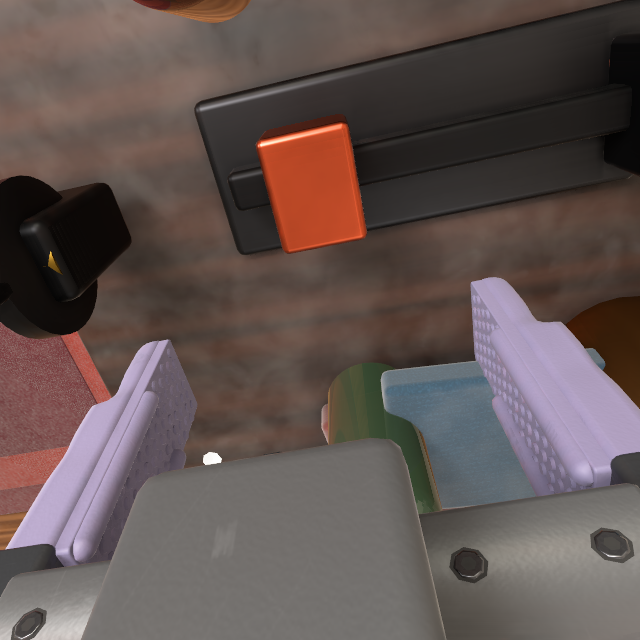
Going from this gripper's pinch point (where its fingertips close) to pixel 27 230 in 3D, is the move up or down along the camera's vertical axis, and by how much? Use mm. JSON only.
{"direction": "up", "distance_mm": 62}

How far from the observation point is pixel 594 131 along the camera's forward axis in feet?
1.115

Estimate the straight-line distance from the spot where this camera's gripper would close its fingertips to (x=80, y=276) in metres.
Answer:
0.227

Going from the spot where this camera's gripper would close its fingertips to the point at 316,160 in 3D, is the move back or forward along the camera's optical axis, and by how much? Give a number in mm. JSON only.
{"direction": "forward", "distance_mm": 147}

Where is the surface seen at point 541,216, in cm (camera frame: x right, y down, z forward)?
(19.3, -9.0, 42.3)

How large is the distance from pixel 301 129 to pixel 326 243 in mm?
74

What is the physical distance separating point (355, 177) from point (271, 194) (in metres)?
0.055

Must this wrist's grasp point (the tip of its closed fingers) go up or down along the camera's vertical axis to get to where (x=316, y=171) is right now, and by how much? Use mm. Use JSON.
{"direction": "up", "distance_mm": 103}

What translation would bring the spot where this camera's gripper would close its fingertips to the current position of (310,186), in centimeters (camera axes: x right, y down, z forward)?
(-0.8, -9.5, 15.5)

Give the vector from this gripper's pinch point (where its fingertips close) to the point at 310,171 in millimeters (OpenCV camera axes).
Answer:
(-8, -103, 151)

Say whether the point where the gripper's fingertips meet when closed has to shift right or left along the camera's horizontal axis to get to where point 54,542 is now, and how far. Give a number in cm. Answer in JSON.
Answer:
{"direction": "left", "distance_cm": 5.2}

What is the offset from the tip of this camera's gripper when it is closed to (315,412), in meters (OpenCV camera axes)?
(-0.006, 0.092, 0.373)

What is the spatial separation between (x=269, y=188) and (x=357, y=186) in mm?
57

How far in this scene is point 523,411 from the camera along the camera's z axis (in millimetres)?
116

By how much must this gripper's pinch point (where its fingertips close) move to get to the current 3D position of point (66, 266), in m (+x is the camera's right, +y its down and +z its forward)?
(-0.161, -0.042, 0.147)

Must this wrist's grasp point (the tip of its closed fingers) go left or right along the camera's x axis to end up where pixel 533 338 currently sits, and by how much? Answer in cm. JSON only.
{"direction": "right", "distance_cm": 4.9}

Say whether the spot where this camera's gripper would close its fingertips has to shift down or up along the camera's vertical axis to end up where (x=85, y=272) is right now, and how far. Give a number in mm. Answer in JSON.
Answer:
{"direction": "up", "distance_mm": 40}

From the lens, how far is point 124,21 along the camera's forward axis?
0.356 m

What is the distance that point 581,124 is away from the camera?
33.7cm

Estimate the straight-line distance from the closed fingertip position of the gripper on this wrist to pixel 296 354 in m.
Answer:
0.339
